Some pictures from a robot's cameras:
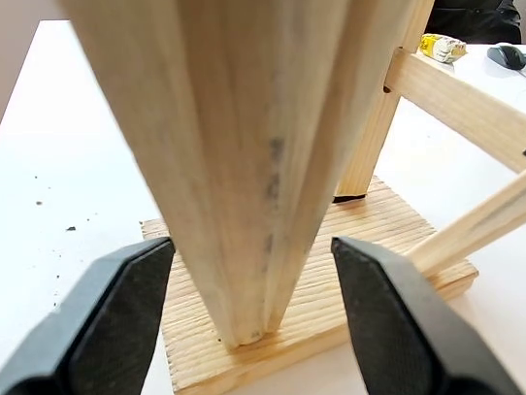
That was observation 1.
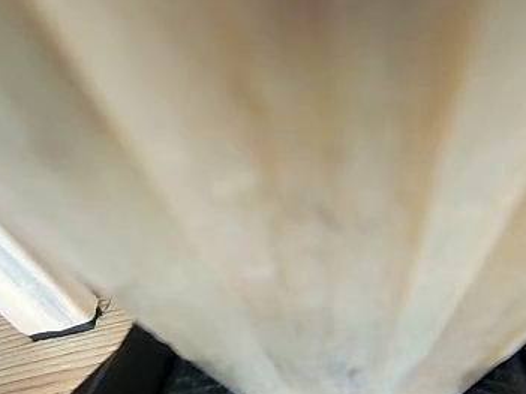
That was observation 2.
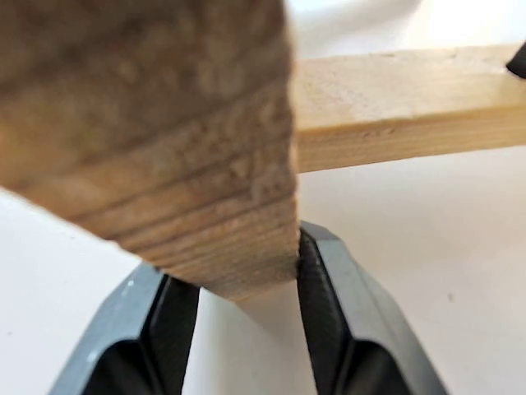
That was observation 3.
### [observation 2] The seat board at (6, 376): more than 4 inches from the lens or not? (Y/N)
Y

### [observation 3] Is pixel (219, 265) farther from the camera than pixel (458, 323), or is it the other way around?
pixel (458, 323)

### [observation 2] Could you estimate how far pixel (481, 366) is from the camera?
2.4 inches

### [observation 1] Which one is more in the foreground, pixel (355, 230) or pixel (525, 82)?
pixel (355, 230)

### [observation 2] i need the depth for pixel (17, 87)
1.7 inches

